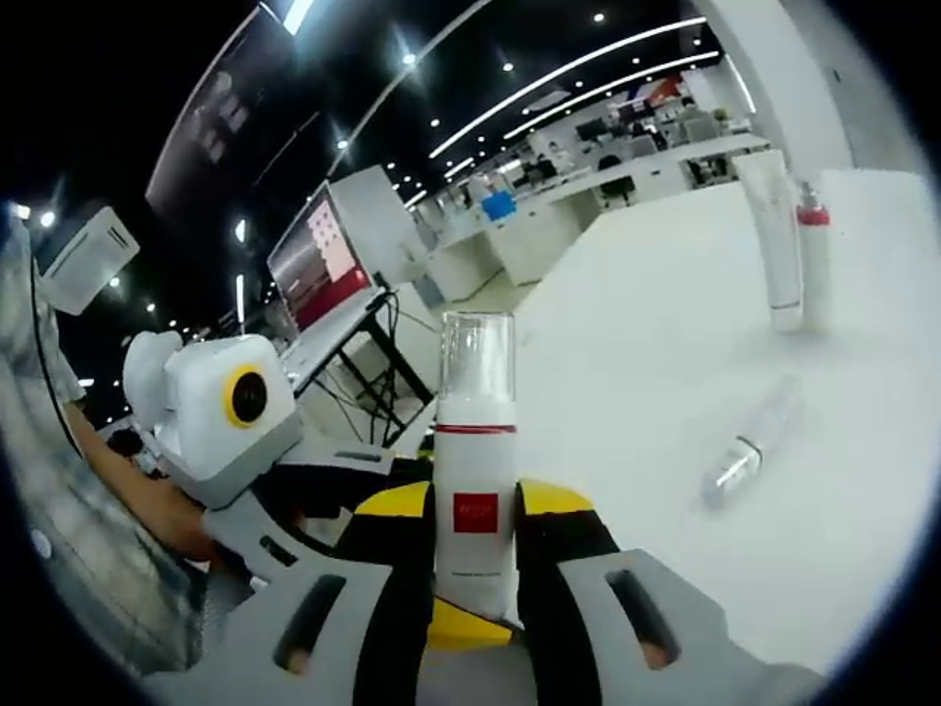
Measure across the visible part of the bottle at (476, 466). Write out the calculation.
Physical size ≈ 2.7 cm
Endpoints: (435, 466), (515, 466)
Size in the image = 515 - 435 = 80 px
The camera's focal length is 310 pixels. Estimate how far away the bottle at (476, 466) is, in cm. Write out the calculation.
Depth = focal length × physical size / size in the image = 310 × 2.7 / 80 = 10.5 cm
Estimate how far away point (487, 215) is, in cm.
300.0
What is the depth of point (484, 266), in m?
3.914
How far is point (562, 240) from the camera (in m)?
2.558
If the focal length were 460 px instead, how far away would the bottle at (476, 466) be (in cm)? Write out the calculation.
Depth = focal length × physical size / size in the image = 460 × 2.7 / 80 = 15.5 cm
